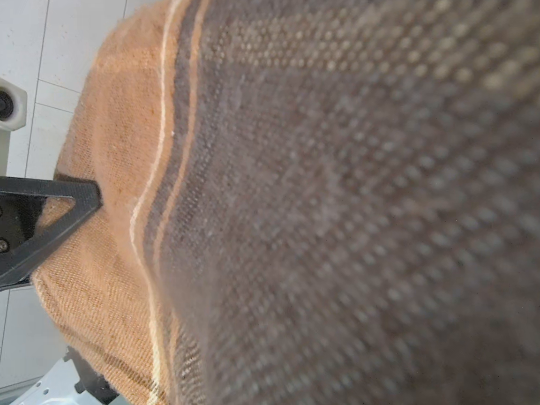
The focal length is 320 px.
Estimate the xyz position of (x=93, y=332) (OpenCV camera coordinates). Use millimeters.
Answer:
(-97, 67, 172)

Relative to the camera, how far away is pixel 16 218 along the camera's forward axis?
0.183m

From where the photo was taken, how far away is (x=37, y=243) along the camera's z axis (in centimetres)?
17.8

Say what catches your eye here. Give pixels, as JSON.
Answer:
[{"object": "scarf", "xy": [402, 153]}]

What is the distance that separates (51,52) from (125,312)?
58.9 cm

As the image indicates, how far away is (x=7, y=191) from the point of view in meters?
0.179

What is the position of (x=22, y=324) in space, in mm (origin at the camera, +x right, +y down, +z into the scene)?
(-516, 235, 643)

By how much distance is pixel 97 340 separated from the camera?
0.170m

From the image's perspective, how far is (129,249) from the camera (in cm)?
14.8

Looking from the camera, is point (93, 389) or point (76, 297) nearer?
point (76, 297)

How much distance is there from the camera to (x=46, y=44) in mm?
538

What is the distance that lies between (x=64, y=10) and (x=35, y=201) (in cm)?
52.6

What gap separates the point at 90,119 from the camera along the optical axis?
0.179 meters

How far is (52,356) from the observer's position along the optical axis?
0.708 metres

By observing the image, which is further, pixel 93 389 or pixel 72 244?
pixel 93 389

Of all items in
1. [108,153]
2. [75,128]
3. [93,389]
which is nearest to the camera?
[108,153]

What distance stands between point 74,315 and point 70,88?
550 mm

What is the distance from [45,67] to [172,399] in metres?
0.646
